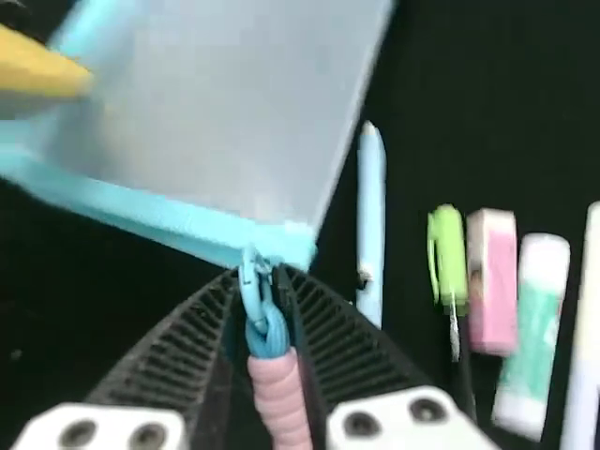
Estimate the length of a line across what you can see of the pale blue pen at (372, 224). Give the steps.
Real size: about 1.3 cm
Opposite edges: (357, 224), (384, 224)
Apparent size = 384 - 357 = 27 px
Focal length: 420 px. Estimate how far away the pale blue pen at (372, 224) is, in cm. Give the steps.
Depth = focal length * real size / apparent size = 420 * 1.3 / 27 = 20.2 cm
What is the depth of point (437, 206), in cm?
20.8
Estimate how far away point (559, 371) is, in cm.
19.5
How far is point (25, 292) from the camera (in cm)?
18.0
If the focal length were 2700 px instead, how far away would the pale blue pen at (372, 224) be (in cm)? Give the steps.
Depth = focal length * real size / apparent size = 2700 * 1.3 / 27 = 130.0 cm
